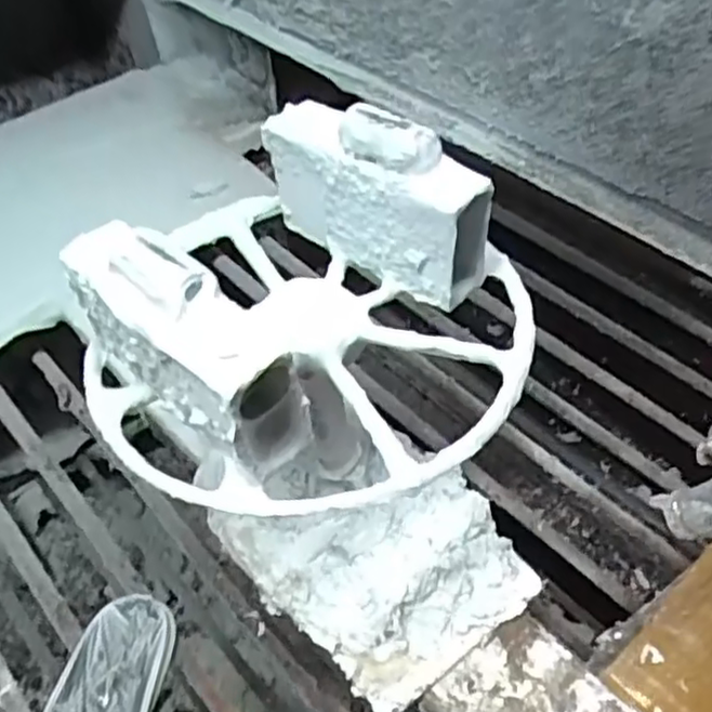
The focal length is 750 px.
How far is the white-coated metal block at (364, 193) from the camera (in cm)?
48.2
